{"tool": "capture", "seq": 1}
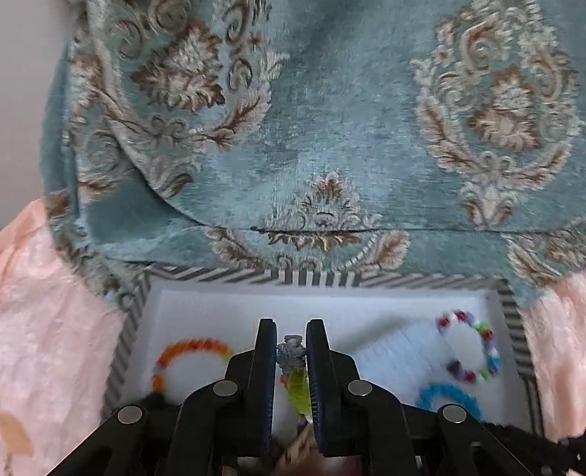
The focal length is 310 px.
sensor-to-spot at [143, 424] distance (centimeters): 5.7
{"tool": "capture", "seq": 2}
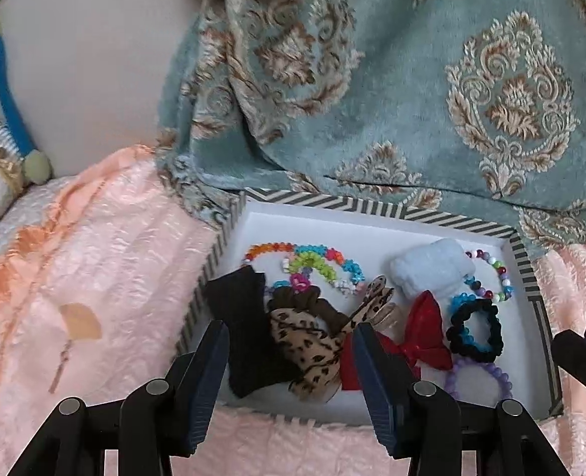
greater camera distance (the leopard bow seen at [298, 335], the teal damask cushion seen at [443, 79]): teal damask cushion
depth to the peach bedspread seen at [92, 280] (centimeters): 29.0
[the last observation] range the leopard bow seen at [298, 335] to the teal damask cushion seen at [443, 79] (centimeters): 33.1
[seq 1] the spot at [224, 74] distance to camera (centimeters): 23.5
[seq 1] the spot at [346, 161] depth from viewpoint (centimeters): 26.6
